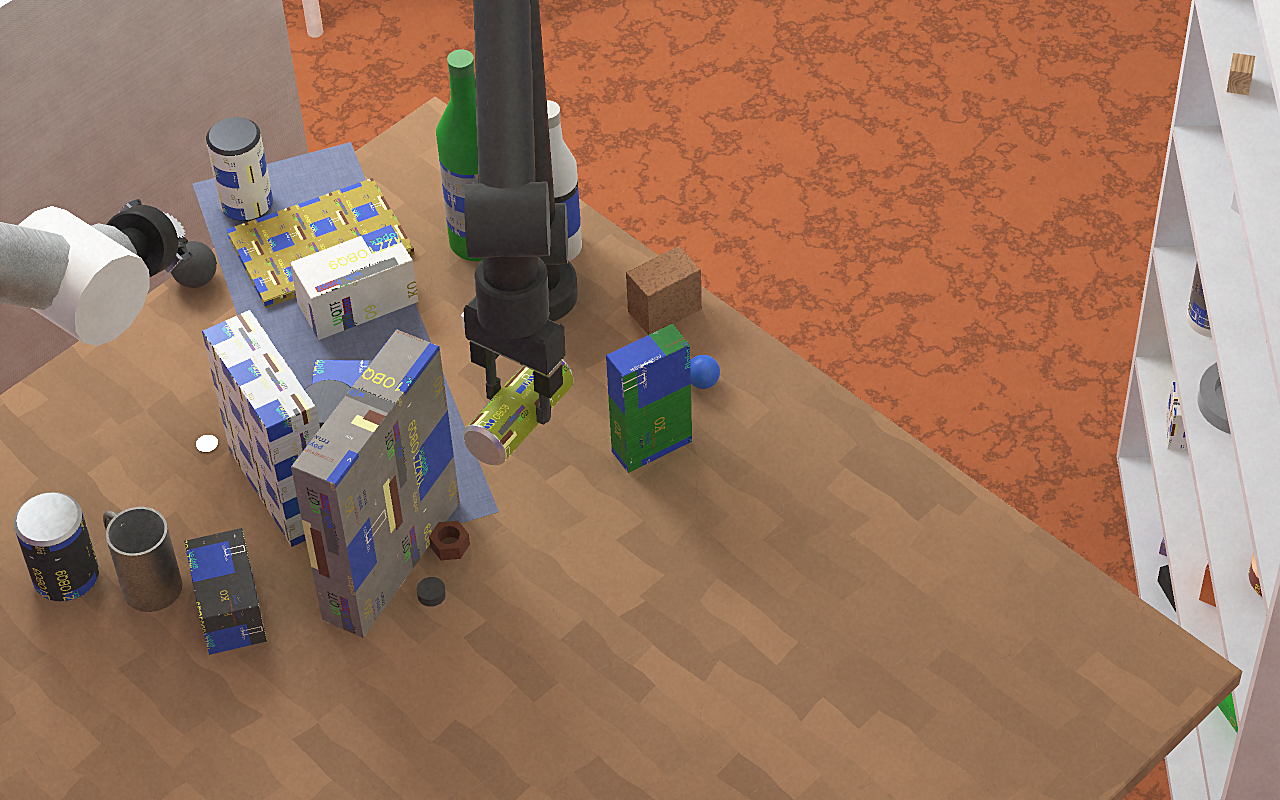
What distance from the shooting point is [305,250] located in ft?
10.992

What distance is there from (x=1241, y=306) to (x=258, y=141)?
4.022ft

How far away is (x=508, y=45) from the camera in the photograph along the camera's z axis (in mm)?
2666

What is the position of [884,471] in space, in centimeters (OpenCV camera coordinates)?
(27.8, 8.1, 312.1)

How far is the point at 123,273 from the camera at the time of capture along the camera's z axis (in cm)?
292.3

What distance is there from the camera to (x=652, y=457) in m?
3.134

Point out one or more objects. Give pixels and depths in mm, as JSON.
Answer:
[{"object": "mug", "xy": [143, 558], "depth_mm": 2952}, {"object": "box", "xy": [664, 290], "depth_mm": 3218}]

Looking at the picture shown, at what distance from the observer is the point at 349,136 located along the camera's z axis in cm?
465.5

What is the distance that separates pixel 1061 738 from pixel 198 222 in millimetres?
1562

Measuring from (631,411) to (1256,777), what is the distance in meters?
0.935

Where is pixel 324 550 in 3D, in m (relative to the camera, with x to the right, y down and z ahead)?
(-0.332, 0.159, 2.894)

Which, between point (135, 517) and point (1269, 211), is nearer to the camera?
point (135, 517)

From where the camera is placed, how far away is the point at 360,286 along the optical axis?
10.630 feet

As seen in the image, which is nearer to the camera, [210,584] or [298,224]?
[210,584]

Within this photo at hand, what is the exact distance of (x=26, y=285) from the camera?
286.6cm

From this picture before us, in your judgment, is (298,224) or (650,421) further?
(298,224)

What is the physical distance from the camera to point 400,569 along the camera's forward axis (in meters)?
3.019

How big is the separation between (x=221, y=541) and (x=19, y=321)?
0.834 meters
